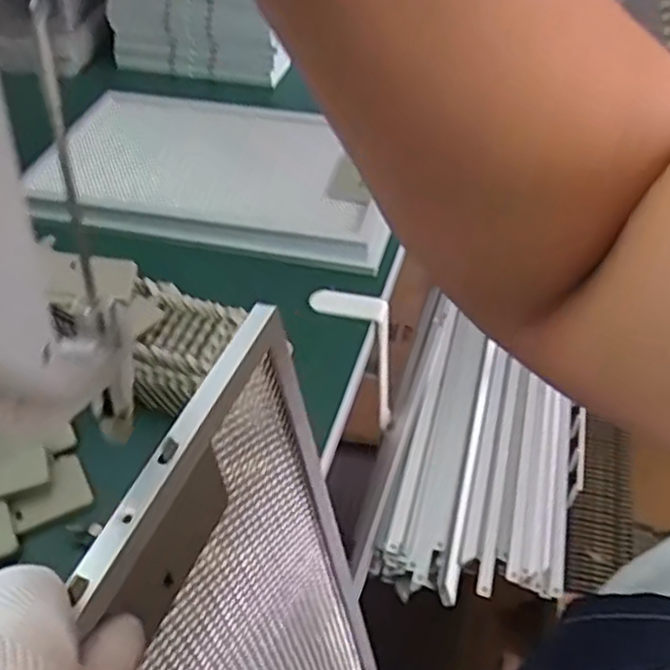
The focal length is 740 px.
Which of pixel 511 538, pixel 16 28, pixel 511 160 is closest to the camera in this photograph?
pixel 16 28

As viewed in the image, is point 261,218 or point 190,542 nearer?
point 190,542

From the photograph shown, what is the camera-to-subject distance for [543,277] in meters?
0.256

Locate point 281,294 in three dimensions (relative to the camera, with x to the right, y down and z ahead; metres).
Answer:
(-0.048, -0.037, 0.675)

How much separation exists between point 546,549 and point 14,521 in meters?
0.409

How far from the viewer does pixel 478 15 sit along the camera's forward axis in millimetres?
196

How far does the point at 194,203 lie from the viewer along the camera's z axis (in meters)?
0.672

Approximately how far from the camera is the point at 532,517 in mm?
606

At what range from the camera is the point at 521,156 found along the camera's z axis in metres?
0.225

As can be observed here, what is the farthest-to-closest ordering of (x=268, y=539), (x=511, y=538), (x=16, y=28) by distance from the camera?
1. (x=511, y=538)
2. (x=268, y=539)
3. (x=16, y=28)

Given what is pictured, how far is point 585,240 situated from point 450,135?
0.060 meters

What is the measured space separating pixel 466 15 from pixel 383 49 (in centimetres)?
2.4

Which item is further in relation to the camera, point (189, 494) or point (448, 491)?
point (448, 491)

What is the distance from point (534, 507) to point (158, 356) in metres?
0.329

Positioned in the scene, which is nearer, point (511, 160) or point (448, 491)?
point (511, 160)

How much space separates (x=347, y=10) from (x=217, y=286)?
51.3 cm

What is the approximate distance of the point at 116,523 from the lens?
9.09 inches

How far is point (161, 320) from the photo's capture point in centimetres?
53.3

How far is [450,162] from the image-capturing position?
231 millimetres

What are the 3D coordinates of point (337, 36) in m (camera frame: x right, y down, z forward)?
(0.001, -0.080, 0.198)

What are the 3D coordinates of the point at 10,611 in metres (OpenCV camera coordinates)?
(-0.078, 0.067, 0.180)

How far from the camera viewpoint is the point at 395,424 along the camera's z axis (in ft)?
2.256
